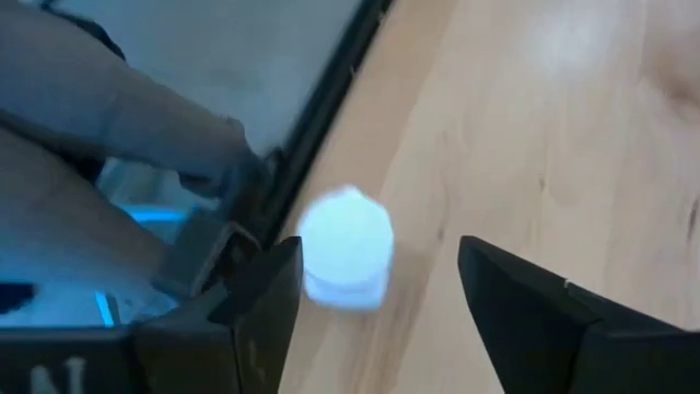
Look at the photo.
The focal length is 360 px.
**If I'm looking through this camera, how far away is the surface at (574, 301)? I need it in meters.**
approx. 0.068 m

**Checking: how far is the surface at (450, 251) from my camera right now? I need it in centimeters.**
approx. 22.2 cm

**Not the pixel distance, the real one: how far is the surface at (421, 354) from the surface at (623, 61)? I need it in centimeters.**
approx. 25.5 cm

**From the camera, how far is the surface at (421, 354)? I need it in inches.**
approx. 8.0 in

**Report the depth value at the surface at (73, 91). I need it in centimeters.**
approx. 45.2 cm

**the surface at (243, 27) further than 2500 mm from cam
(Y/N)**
N

